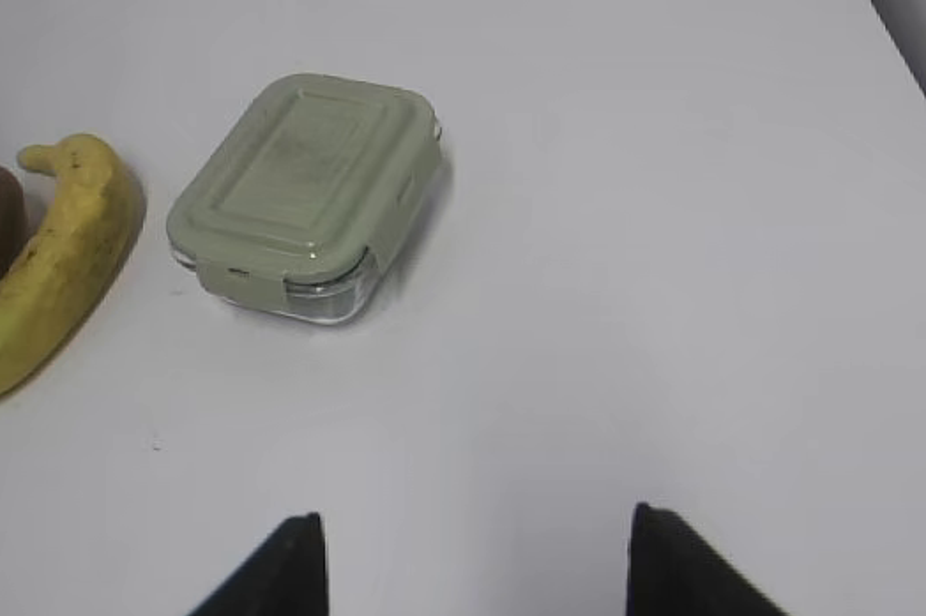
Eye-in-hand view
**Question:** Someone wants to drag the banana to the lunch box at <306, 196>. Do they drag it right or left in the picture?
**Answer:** right

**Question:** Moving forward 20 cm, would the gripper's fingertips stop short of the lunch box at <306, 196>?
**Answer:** yes

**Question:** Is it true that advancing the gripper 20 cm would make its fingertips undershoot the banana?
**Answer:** yes

